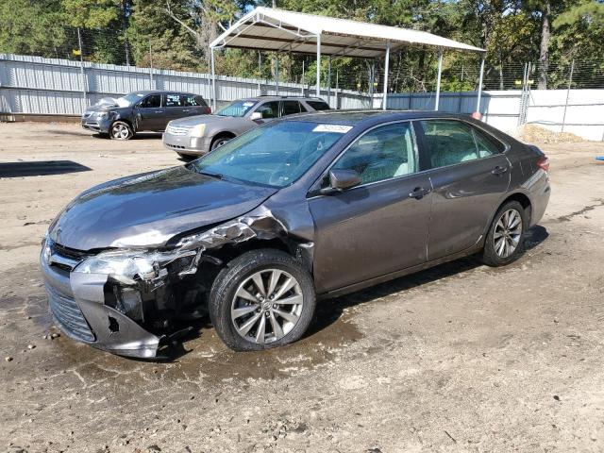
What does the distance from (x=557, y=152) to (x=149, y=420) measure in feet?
61.0

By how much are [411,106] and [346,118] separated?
27051 mm

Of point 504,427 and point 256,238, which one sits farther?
point 256,238

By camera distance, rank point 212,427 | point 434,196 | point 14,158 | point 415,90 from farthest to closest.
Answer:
point 415,90 → point 14,158 → point 434,196 → point 212,427

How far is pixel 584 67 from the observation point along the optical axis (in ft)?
78.7

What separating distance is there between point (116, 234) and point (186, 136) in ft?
28.5

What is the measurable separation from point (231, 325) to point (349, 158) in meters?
1.54

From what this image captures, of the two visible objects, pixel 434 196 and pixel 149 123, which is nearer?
pixel 434 196

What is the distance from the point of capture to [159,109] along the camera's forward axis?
17.7 meters

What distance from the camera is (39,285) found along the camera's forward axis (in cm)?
450

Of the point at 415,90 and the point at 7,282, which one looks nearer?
the point at 7,282

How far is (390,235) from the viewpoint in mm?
3922

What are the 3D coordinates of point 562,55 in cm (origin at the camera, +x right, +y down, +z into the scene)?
(1747, -1147, 3372)

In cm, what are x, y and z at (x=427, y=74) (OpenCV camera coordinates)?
(937, -1134, 3747)

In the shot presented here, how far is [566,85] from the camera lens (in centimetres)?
2733

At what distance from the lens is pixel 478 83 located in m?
29.9

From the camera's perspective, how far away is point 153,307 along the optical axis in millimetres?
3074

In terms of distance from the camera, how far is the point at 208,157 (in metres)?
4.65

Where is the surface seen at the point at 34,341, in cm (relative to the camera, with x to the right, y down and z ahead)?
(-187, 80, 352)

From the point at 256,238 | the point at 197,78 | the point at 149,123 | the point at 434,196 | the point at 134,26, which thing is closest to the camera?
the point at 256,238

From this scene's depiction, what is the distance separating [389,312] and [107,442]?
7.64 feet

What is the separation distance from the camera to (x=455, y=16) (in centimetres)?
3534

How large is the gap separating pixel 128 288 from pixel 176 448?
3.17 feet
